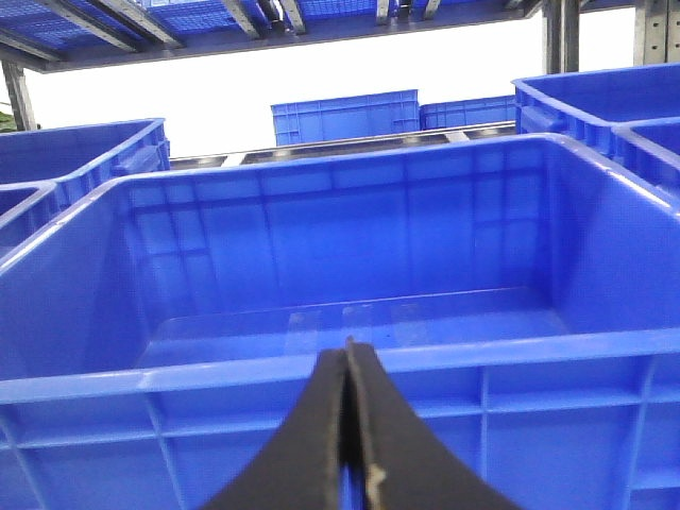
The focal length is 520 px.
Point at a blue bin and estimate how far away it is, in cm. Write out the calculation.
Position in the image: (390, 112)
Edges: (274, 125), (418, 110)
Size in the image = sqrt((418 - 274)^2 + (125 - 110)^2) = 145 px
Physical size: about 43.3 cm
Distance from the camera = focal length * physical size / size in the image = 520 * 43.3 / 145 = 155.3 cm
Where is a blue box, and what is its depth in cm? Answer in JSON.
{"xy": [596, 92], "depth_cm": 80.1}
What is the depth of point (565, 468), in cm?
23.4
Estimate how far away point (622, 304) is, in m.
0.378
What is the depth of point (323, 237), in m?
0.526
